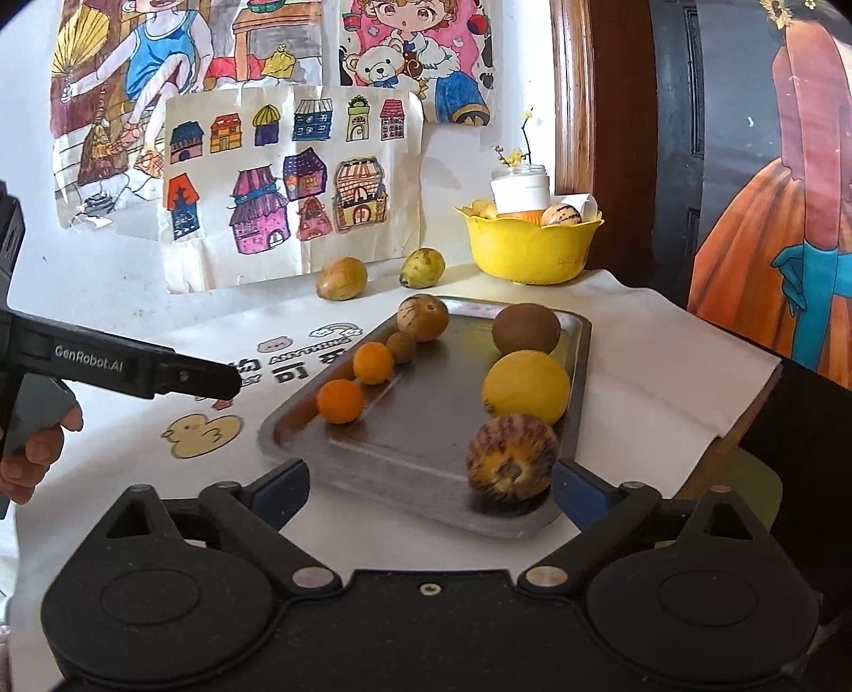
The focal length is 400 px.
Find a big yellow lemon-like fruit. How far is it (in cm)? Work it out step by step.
Location: (525, 382)
Edges: (485, 378), (569, 392)
Size in the image = sqrt((569 - 485)**2 + (392 - 378)**2) = 85 px
Real size ~ 5.7 cm
Distance = focal length * real size / size in the image = 400 * 5.7 / 85 = 26.8 cm
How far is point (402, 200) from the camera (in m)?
0.547
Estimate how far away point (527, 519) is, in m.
0.191
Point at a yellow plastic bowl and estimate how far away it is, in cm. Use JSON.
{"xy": [516, 250], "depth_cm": 49.2}
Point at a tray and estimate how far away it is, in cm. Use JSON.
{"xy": [400, 455], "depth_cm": 25.9}
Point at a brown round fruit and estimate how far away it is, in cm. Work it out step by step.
Location: (525, 325)
Edges: (492, 330), (560, 327)
Size in the image = sqrt((560 - 492)**2 + (330 - 327)**2) = 68 px
Real size ~ 6.2 cm
Distance = focal length * real size / size in the image = 400 * 6.2 / 68 = 36.5 cm
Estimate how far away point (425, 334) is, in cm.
38.2
